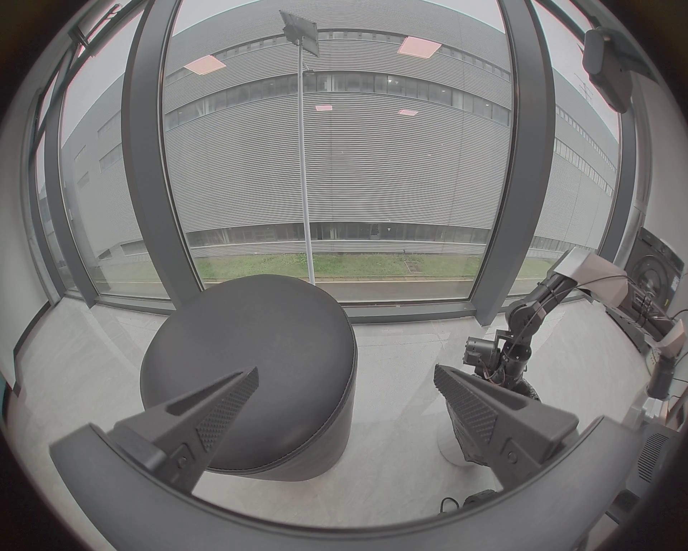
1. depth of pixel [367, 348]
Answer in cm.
approximately 71.8cm
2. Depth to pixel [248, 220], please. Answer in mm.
approximately 652mm
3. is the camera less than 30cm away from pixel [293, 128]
no
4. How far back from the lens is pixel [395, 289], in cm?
approximately 84.1cm
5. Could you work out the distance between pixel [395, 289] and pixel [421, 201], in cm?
approximately 40.5cm
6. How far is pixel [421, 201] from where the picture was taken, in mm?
approximately 628mm
